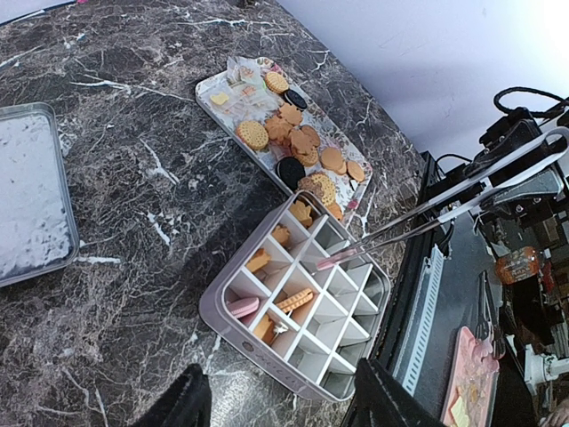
Operator: Would the fingertips go beyond being level with the flower-patterned tray at x=350, y=191 if the gripper moved 20 cm the way it points? Format: JSON
Robot: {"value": false}
Operator: Does the gripper move toward the flower-patterned tray at x=350, y=191 when it travels right? Format: JSON
Robot: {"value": true}
Operator: Relative to the gripper, is the brown cookie at x=291, y=115 on the right or the left in this photo? Format: JSON
Robot: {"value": "right"}
Operator: Which way, up or down in the image, would the flower-patterned tray at x=350, y=191 have to slide to end up at the brown cookie at x=291, y=115? Format: JSON
Robot: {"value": "up"}
